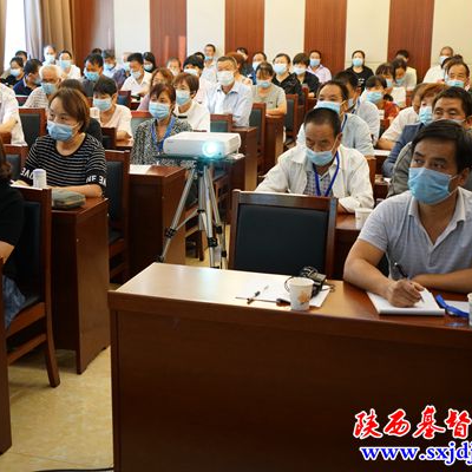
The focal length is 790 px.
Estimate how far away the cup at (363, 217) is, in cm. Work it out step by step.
Edges: (369, 208), (356, 227)
Physical span ~ 9.7 cm
Span in pixels = sqrt((369 - 356)**2 + (227 - 208)**2) = 23 px
Depth = focal length * physical span / span in pixels = 790 * 9.7 / 23 = 333.2 cm
